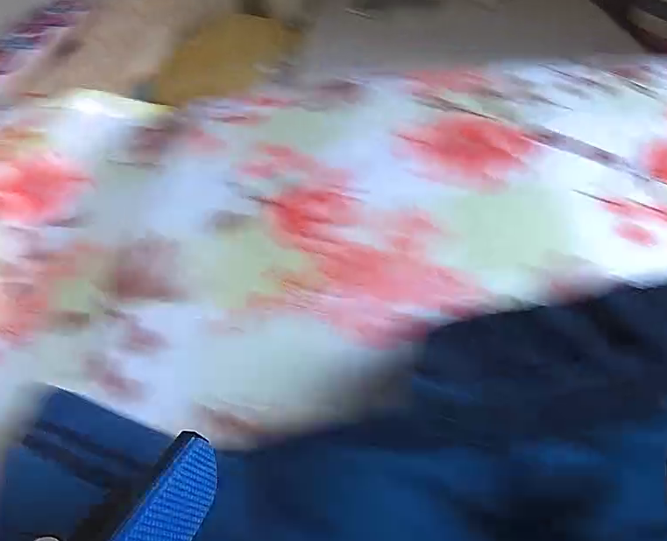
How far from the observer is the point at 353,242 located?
247 millimetres

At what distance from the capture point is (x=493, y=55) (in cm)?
68.0

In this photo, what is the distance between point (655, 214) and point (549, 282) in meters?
0.07

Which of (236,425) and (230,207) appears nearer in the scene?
(236,425)

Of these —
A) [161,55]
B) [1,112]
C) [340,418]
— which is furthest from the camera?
[161,55]

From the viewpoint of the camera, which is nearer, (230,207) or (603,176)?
(603,176)

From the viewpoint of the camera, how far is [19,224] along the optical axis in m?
0.31

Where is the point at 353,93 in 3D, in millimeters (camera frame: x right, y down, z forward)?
(10, -117, 345)

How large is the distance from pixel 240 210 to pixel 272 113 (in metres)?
0.10

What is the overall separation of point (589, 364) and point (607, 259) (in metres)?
0.07

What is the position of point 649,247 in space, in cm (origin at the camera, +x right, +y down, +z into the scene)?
(13.9, -1.1, 21.1)

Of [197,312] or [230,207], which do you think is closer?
[197,312]

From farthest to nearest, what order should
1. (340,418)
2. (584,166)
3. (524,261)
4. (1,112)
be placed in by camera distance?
(1,112)
(584,166)
(524,261)
(340,418)

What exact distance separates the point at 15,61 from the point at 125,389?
730 millimetres

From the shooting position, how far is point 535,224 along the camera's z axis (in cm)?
23.4

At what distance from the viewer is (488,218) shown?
242 mm

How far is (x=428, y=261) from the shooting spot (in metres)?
0.23

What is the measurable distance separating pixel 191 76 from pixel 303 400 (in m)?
0.74

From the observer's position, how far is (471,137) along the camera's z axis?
0.948ft

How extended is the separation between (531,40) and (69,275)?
26.99 inches

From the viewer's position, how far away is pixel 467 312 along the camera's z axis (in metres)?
0.20

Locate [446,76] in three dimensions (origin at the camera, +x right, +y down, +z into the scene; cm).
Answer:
(7.2, -13.1, 34.2)

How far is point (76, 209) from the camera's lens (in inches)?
12.49
